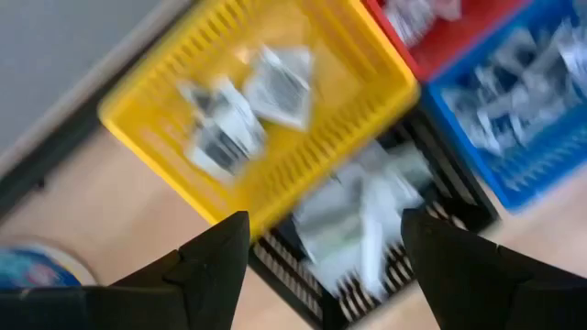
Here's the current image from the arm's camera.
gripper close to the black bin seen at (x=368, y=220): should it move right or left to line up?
Right
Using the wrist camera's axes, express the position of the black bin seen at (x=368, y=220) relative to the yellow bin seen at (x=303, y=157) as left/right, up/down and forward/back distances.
0.05 m to the right, 0.05 m down and 0.00 m forward
